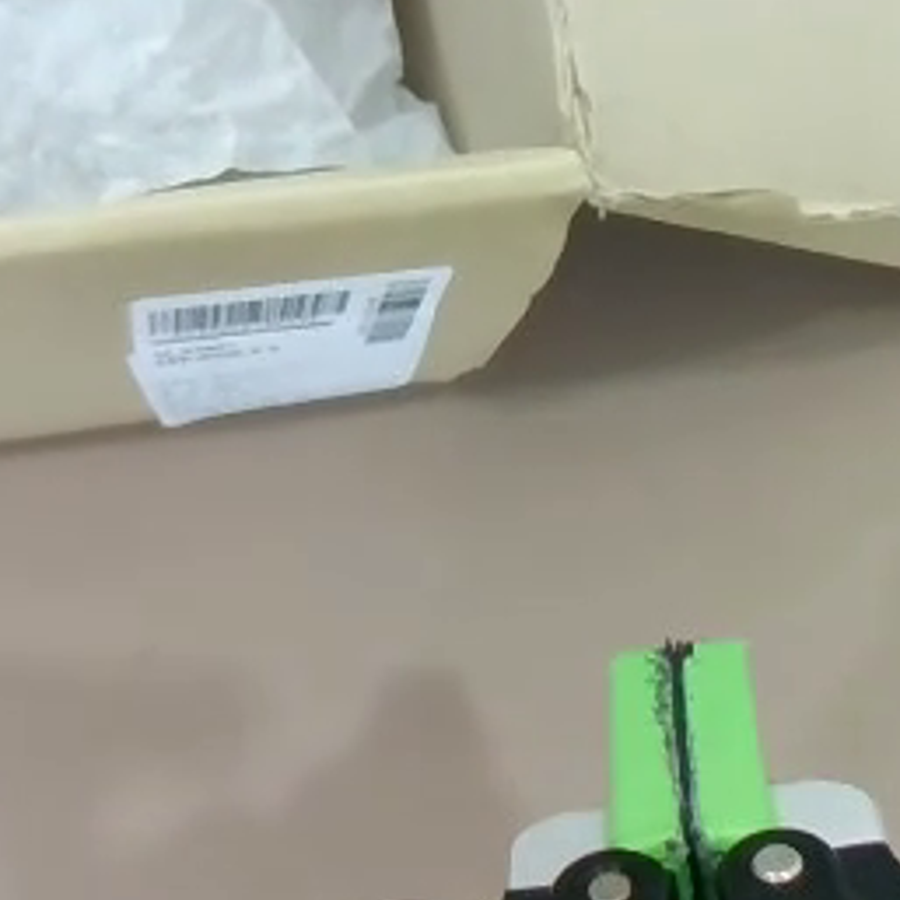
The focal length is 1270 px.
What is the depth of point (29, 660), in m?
0.25
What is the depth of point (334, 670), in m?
0.27
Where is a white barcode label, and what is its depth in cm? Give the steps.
Position in the image: (281, 334)
Opposite edges: (130, 365), (430, 333)
Size in pixels = sqrt((430 - 130)^2 + (365 - 333)^2) = 302 px
Physical size ≈ 5.2 cm
Depth = focal length * physical size / size in pixels = 1270 * 5.2 / 302 = 21.9 cm
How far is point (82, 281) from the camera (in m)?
0.17
